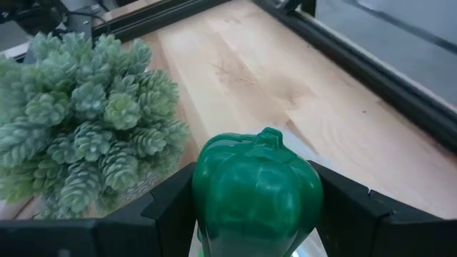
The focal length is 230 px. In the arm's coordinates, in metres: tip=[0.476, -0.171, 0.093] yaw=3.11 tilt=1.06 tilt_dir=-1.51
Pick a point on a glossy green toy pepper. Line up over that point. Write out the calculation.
Glossy green toy pepper: pixel (258, 185)
Going straight down, the gripper lands at: (251, 169)
Error right in the image: about 0.004 m
Error up in the image: about -0.024 m
Image right, in the arm's axes = (cos(yaw), sin(yaw)) = (cos(3.11), sin(3.11)) = (-1.000, 0.032)
Image up, in the arm's axes = (-sin(yaw), cos(yaw)) = (-0.032, -1.000)
Move = error right * image right + error up * image up = 0.004 * (-1.000, 0.032) + (-0.024) * (-0.032, -1.000) = (-0.003, 0.024) m
Target = tip + move = (0.476, -0.171) + (-0.003, 0.024) = (0.473, -0.147) m
Length of the move = sqrt((-0.003)^2 + 0.024^2) = 0.024 m
Lined up to begin with (within 0.02 m)? 0.024 >= 0.02, so no
